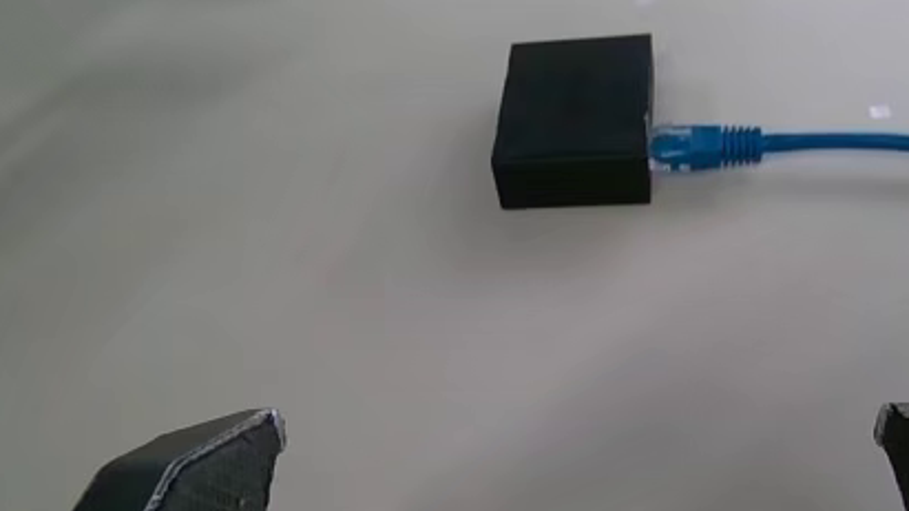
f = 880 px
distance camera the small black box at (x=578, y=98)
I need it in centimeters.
23.2 cm

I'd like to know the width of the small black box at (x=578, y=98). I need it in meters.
0.040 m

